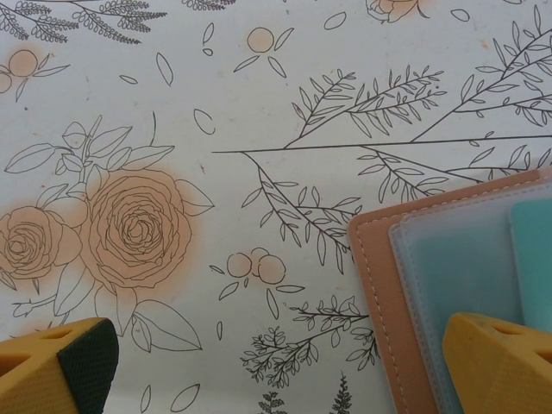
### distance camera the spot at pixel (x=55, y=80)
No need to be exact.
approximately 124mm

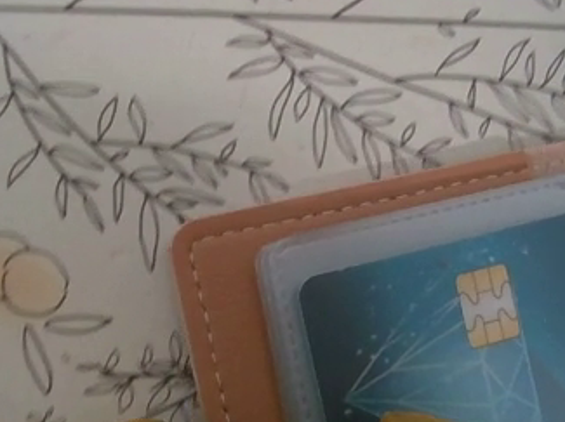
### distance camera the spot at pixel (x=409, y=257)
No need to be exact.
approximately 101mm

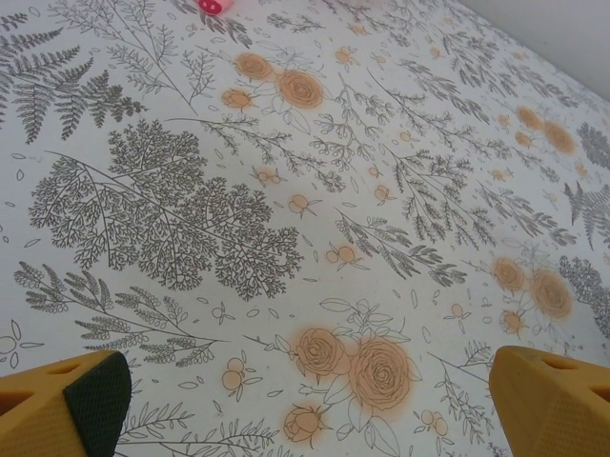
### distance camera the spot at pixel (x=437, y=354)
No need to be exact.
approximately 245mm

